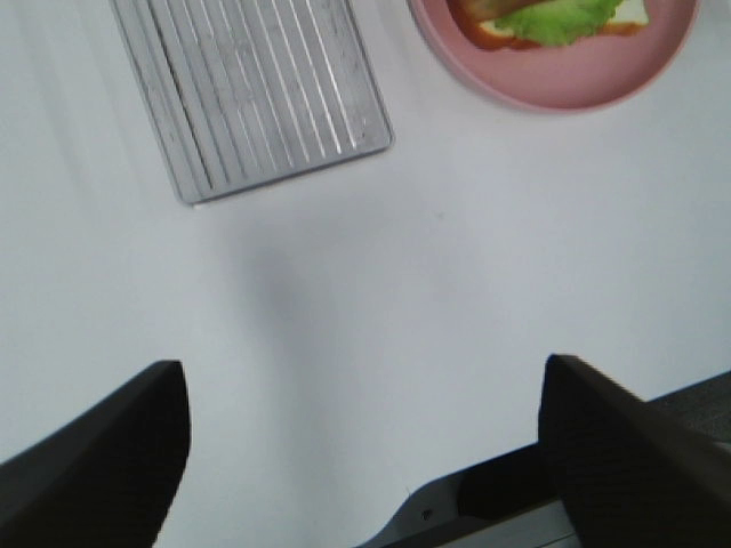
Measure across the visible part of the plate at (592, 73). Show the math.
Physical span ~ 16.1 cm
Edges: (438, 55), (674, 55)
Span in the image = 674 - 438 = 236 px
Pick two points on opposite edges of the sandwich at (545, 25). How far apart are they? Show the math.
Physical span ~ 13.1 cm
Edges: (458, 25), (645, 25)
Span in the image = 645 - 458 = 187 px
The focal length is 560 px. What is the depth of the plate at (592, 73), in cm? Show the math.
Distance = focal length * physical span / span in the image = 560 * 16.1 / 236 = 38.2 cm
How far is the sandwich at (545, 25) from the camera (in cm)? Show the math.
Distance = focal length * physical span / span in the image = 560 * 13.1 / 187 = 39.2 cm
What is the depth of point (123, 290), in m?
0.360
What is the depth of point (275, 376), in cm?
37.1
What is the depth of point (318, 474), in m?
0.373
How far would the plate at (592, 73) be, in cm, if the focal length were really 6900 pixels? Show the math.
Distance = focal length * physical span / span in the image = 6900 * 16.1 / 236 = 470.7 cm
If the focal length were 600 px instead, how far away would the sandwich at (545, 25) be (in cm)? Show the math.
Distance = focal length * physical span / span in the image = 600 * 13.1 / 187 = 42.0 cm
